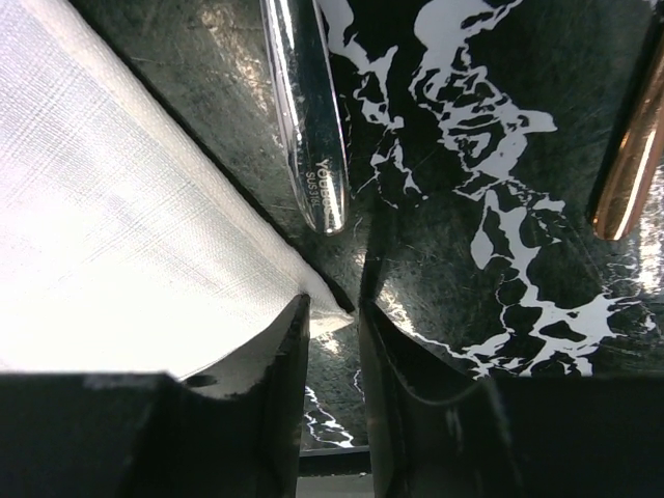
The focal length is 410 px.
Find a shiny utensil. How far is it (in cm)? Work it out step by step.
Position in the image: (307, 109)
Edge pixels: (279, 120), (338, 110)
Size in the image = sqrt((338 - 279)**2 + (120 - 110)**2) = 60 px
Physical size ~ 1.4 cm
Distance = focal length * physical size / size in the image = 410 * 1.4 / 60 = 9.6 cm
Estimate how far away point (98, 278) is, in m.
0.156
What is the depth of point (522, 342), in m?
0.156
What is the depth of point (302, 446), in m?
0.256
